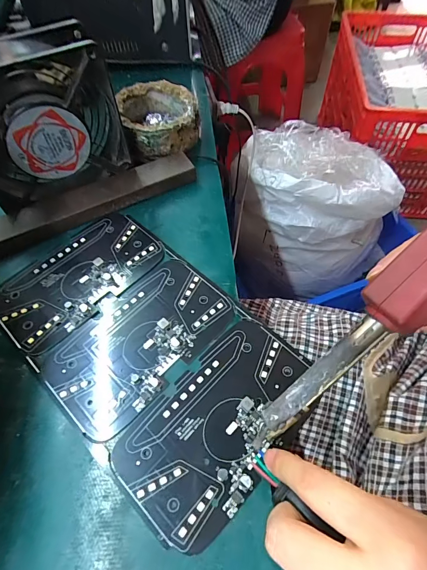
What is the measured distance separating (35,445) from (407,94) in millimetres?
1504

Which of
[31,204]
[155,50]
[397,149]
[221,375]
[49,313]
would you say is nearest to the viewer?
[221,375]

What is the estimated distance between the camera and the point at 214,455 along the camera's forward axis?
0.660 feet

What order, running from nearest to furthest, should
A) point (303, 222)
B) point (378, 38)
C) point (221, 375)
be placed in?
point (221, 375)
point (303, 222)
point (378, 38)

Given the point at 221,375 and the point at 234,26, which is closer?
the point at 221,375

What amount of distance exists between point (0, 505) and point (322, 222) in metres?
0.678

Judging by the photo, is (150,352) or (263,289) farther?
(263,289)

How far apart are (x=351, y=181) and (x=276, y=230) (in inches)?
7.80

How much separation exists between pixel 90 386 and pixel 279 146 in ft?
2.042

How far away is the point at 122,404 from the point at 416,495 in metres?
0.212

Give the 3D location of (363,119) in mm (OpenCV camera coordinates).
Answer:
(448, -493, 996)

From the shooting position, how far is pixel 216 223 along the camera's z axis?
0.296 meters

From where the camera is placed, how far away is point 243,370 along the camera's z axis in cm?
22.6

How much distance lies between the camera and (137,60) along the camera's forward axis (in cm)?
42.2

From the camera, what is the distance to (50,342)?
0.240 metres

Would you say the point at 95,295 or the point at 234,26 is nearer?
the point at 95,295

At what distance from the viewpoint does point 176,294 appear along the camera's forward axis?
26.0 centimetres

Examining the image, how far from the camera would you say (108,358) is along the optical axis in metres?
0.233

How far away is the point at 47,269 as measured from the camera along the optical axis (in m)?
0.274

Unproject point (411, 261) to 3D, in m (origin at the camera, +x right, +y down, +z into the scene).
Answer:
(0.099, -0.012, 0.167)

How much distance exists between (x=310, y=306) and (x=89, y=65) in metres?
0.323

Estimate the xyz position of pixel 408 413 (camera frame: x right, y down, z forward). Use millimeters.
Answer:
(165, 108, 282)

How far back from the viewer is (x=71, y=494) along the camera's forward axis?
0.195 metres
